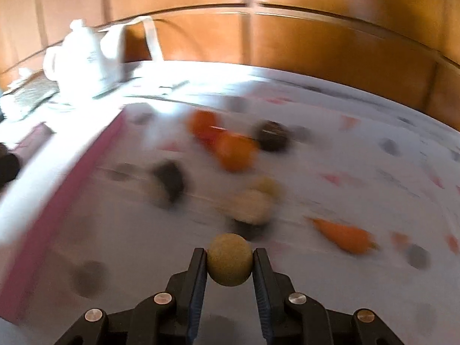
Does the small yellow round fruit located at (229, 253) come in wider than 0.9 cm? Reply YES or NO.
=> YES
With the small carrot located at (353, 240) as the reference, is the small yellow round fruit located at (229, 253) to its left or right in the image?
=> left
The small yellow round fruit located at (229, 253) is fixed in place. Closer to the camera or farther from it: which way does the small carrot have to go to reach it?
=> closer
